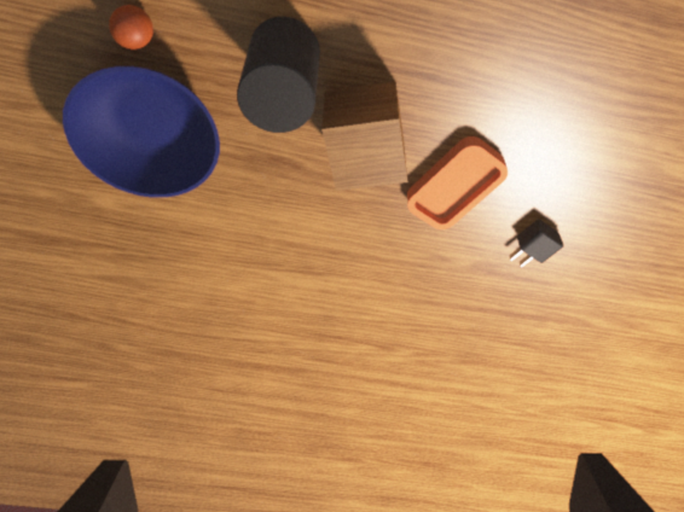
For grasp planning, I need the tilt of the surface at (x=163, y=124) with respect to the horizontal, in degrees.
0
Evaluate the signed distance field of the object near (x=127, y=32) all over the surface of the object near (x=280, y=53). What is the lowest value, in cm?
6.3
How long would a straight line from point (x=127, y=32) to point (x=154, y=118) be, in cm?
8.1
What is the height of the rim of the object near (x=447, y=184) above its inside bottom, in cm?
0.8
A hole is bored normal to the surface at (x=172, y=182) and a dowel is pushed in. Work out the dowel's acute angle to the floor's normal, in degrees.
61
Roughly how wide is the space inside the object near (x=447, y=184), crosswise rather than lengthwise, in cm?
3.6
